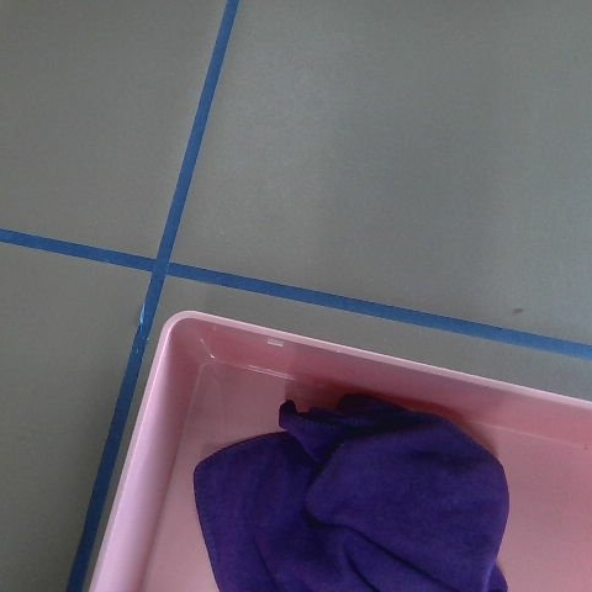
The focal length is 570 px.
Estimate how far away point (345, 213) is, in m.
0.43
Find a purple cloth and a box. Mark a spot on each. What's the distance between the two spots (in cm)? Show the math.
Purple cloth: at (371, 496), depth ~ 34.9 cm
Box: at (574, 455), depth ~ 37.9 cm
Gap in the image plane ~ 14.2 cm
Depth gap = 37.9 - 34.9 = 3.0 cm
Distance = sqrt(gap in the image plane**2 + depth gap**2) = sqrt(14.2**2 + 3.0**2) = 14.5 cm
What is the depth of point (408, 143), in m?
0.44
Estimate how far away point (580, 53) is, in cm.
46.3
